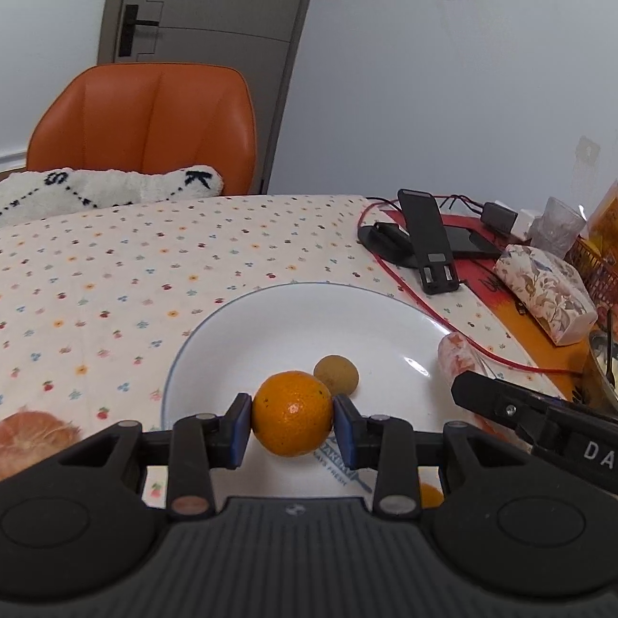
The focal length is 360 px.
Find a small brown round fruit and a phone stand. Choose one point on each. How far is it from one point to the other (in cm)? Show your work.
Small brown round fruit: at (337, 374), depth ≈ 20.4 cm
Phone stand: at (427, 245), depth ≈ 35.3 cm
Difference across the image ≈ 16.0 cm
Depth difference = 35.3 − 20.4 = 14.9 cm
Straight-line distance = √(difference across the image² + depth difference²) = √(16.0² + 14.9²) = 21.9 cm
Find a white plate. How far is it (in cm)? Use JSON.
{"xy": [280, 328], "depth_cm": 22.6}
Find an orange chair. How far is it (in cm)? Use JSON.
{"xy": [147, 129], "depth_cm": 59.0}
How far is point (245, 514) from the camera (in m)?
0.057
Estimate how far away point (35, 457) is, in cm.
13.4
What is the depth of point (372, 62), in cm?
98.0
